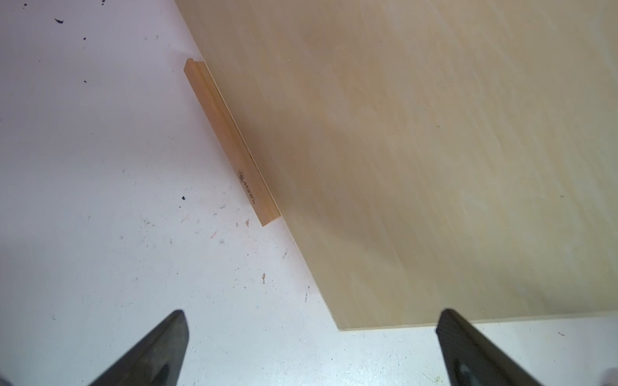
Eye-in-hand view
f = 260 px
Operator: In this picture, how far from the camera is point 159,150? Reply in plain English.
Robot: I'd estimate 310mm.
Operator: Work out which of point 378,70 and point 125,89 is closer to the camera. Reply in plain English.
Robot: Point 378,70 is nearer.
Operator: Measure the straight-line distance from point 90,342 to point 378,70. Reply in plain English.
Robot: Approximately 342mm.
